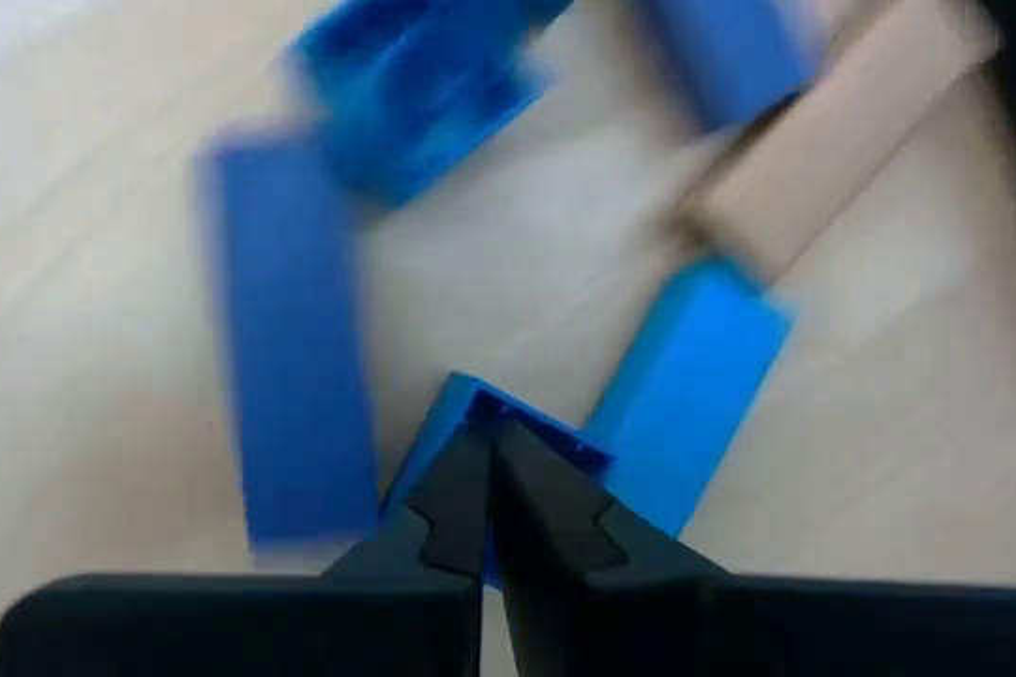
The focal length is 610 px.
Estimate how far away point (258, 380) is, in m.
0.097
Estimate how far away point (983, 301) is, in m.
0.141
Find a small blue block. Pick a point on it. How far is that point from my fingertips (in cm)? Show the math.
Where the fingertips would meet: at (484, 446), depth ≈ 10.9 cm
Small blue block: at (680, 393), depth ≈ 11.4 cm
Ahead = object depth - fingertip depth = 11.4 - 10.9 = 0.5 cm
Right of the fingertips ≈ 3.7 cm
Down from the fingertips ≈ -0.9 cm
Total distance = √(ahead² + right² + down²) = √(0.5² + 3.7² + (-0.9)²) = 3.8 cm
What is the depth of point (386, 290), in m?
0.120
